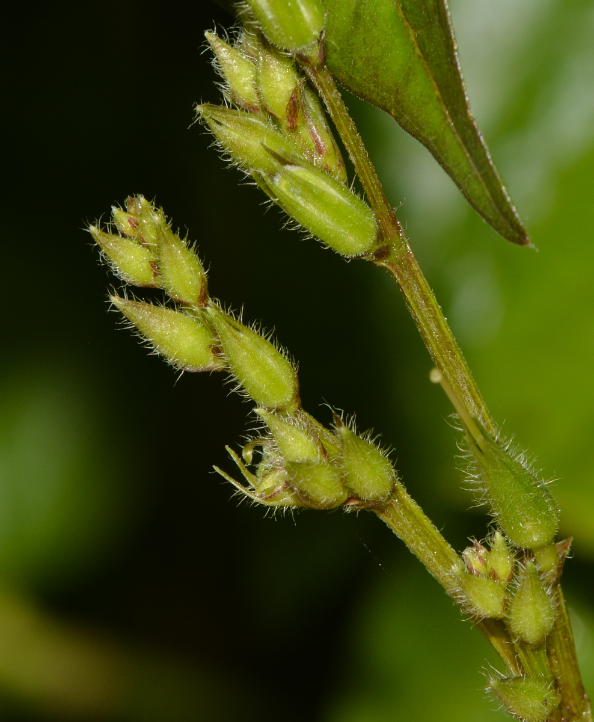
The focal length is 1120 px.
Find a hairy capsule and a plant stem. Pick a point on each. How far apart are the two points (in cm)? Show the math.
Hairy capsule: pixel (515, 496), depth ≈ 6.3 cm
Plant stem: pixel (404, 256), depth ≈ 6.6 cm
Offset across the image ≈ 1.5 cm
Depth offset = 6.6 - 6.3 = 0.3 cm
Straight-line distance = sqrt(offset across the image^2 + depth offset^2) = sqrt(1.5^2 + 0.3^2) = 1.5 cm
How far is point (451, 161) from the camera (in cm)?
5.9
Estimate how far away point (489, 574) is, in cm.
6.6
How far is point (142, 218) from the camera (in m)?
0.069
